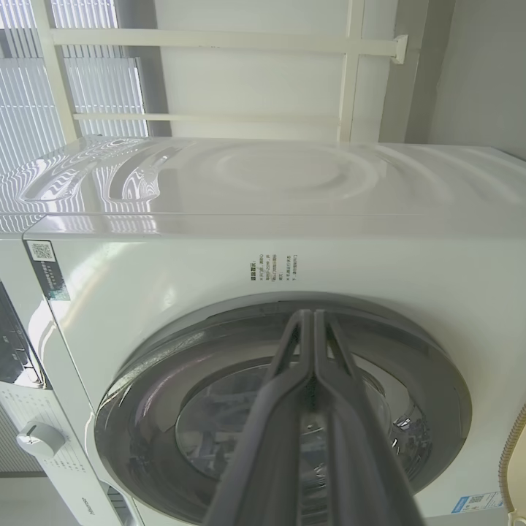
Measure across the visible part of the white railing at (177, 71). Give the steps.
True size ≈ 93.9 cm
Edge pixels: (46, 71), (356, 71)
Size in the image = 356 - 46 = 310 px
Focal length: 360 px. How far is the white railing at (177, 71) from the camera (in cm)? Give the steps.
Depth = focal length * true size / size in the image = 360 * 93.9 / 310 = 109.0 cm
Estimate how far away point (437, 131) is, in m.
1.04
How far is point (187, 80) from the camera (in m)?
1.14
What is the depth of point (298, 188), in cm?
48.4
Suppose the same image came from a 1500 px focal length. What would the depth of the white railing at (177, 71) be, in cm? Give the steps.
Depth = focal length * true size / size in the image = 1500 * 93.9 / 310 = 454.4 cm
